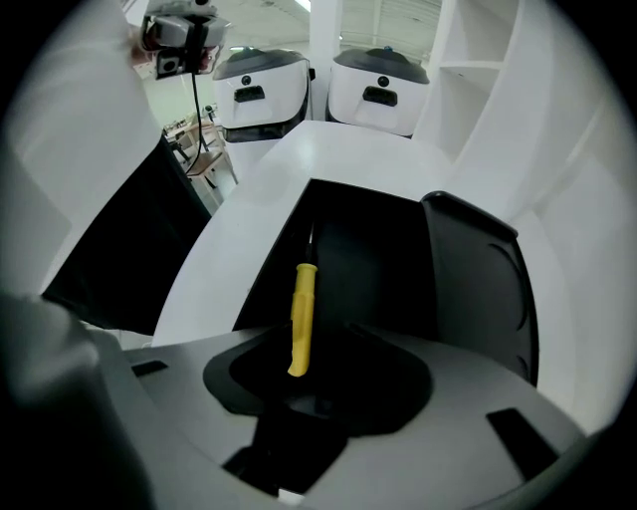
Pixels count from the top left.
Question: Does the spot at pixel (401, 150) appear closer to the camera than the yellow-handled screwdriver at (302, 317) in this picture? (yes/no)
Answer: No.

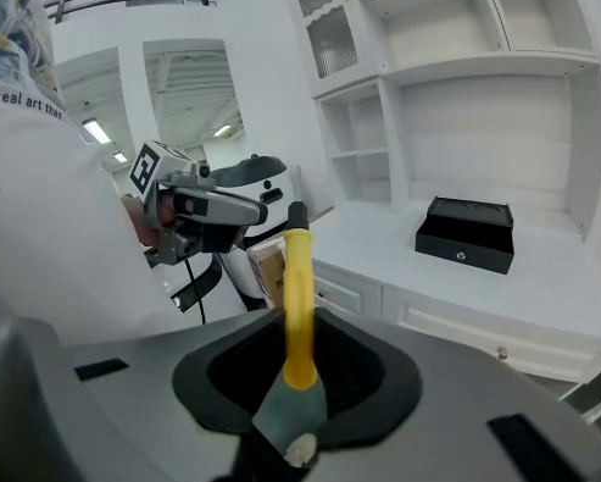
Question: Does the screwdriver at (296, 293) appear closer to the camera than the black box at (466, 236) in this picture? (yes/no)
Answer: Yes.

